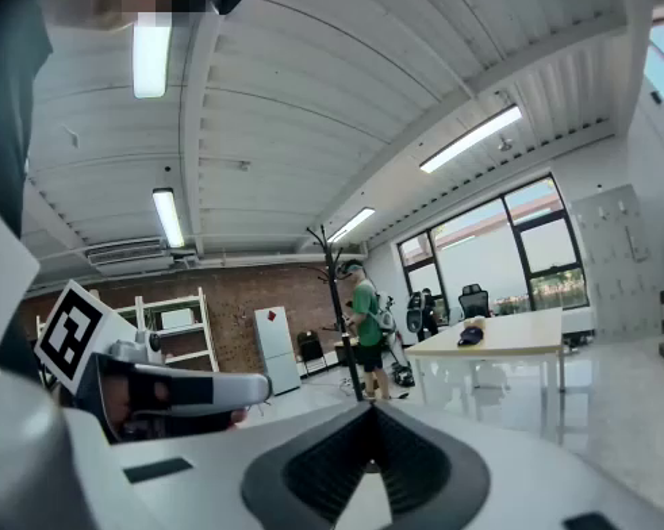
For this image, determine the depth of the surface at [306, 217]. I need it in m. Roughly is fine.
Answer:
around 3.6 m
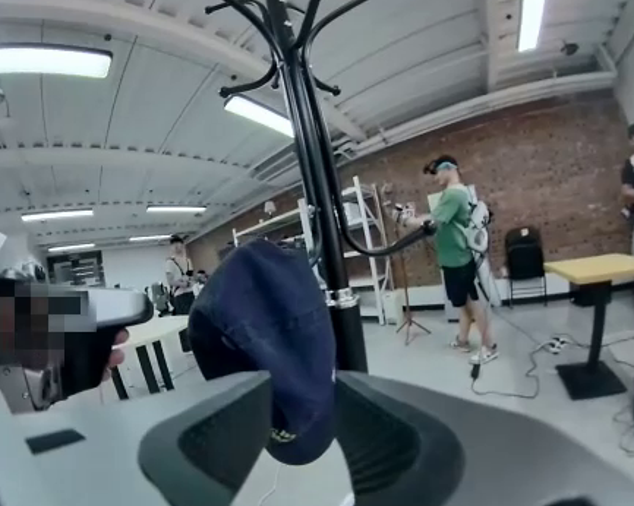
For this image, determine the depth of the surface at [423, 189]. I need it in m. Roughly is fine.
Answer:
around 2.9 m
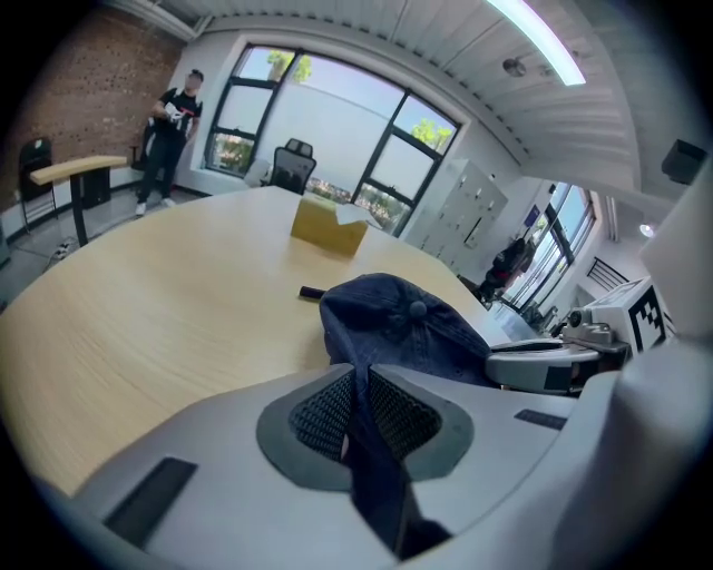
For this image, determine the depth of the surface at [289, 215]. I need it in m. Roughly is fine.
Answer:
around 0.4 m
